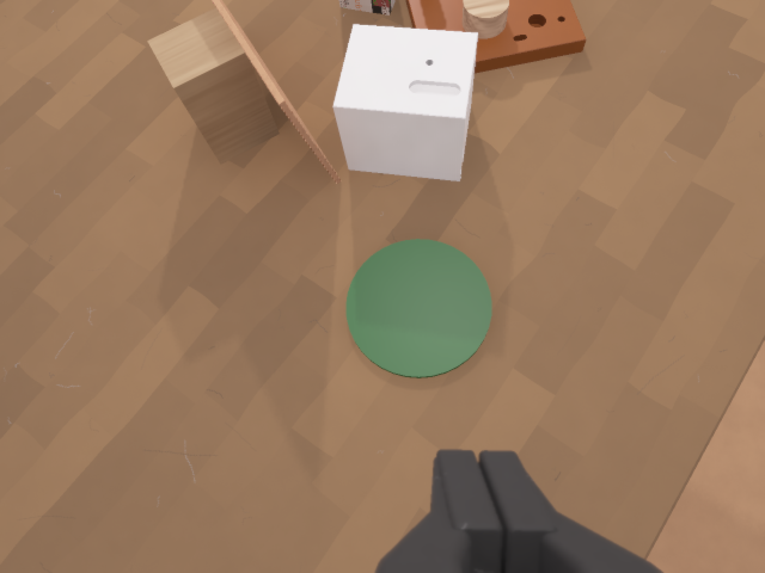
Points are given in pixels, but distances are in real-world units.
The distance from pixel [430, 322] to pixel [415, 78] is 15 centimeters.
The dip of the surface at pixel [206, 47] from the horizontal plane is 0°.
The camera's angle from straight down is 22°.
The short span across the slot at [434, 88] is 1 centimeter.
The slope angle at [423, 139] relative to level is 90°.
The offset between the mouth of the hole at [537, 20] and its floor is 1 centimeter.
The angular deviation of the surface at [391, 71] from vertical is 90°.
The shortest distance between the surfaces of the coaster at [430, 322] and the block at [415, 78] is 5 centimeters.
